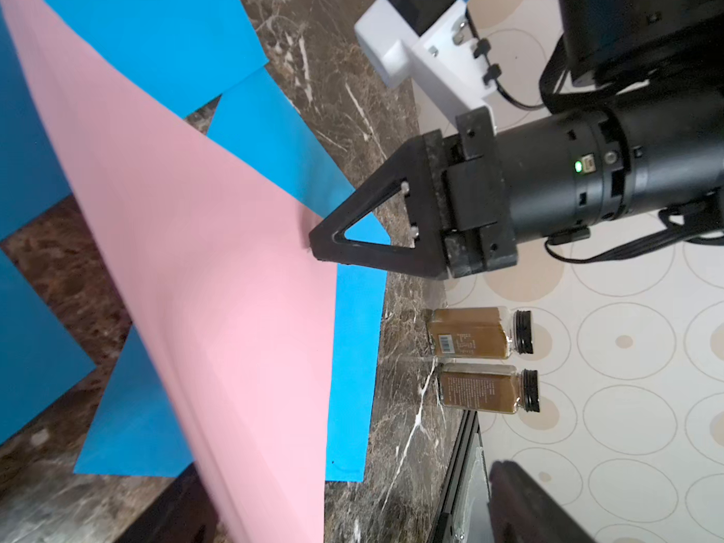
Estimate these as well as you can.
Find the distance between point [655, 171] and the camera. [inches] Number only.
5.7

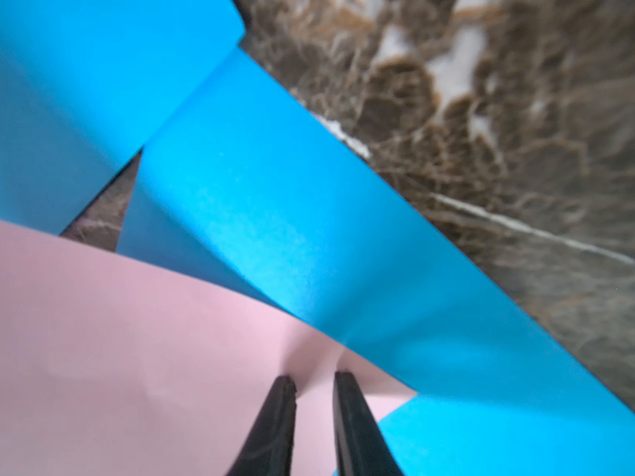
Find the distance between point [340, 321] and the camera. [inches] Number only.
3.2

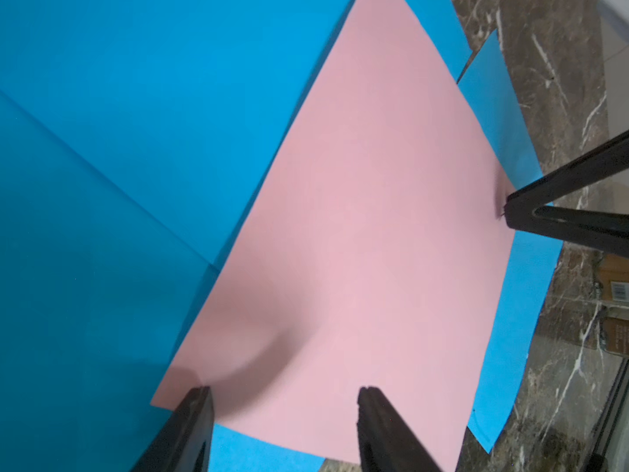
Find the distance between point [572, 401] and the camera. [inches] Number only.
12.8

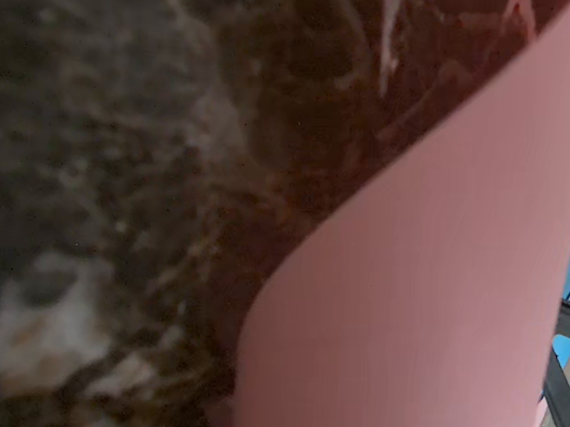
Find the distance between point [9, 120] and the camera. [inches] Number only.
2.3

